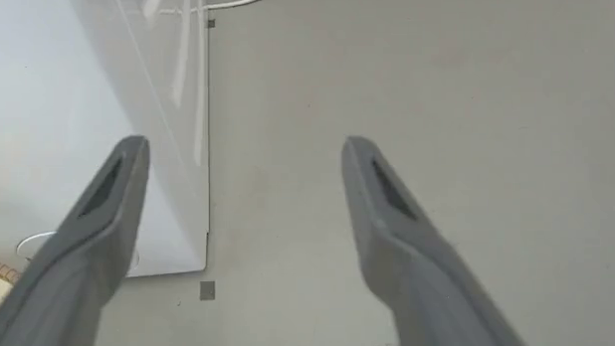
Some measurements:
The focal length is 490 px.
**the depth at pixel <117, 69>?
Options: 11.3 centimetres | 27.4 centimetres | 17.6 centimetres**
27.4 centimetres

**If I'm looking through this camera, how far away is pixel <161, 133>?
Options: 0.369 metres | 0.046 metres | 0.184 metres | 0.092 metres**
0.369 metres

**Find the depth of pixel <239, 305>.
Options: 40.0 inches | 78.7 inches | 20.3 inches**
20.3 inches

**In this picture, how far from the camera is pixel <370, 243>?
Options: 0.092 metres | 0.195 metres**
0.092 metres

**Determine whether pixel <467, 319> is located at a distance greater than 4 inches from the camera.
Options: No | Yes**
No

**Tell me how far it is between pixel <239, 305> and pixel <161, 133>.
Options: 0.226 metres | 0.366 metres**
0.226 metres

